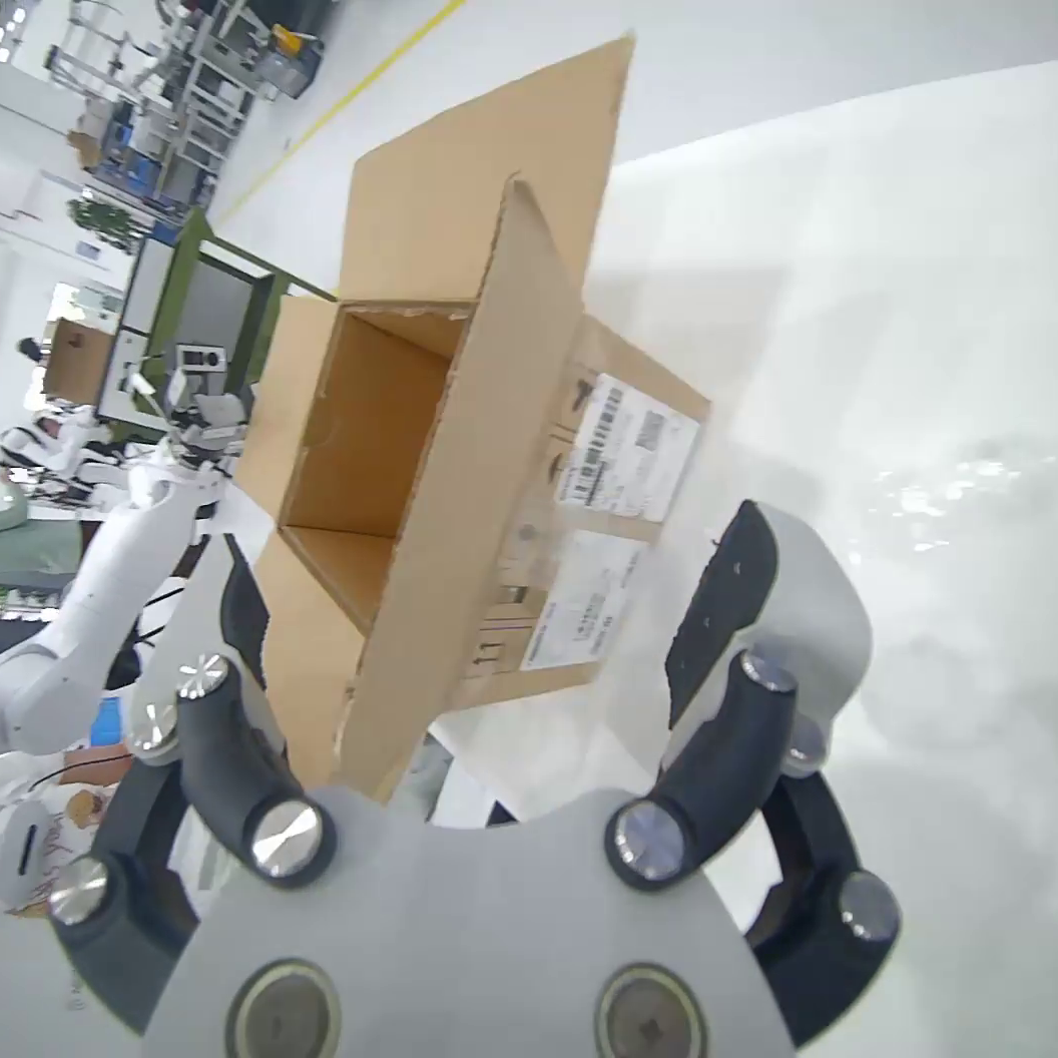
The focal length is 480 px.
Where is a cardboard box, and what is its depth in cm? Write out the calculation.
Position in the image: (78, 354)
Edges: (67, 400), (86, 327)
Span in the image = sqrt((86 - 67)**2 + (400 - 327)**2) = 75 px
True span ~ 28.4 cm
Depth = focal length * true span / span in the image = 480 * 28.4 / 75 = 181.8 cm
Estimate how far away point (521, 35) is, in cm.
163.6
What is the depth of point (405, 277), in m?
0.35
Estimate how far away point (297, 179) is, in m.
3.15
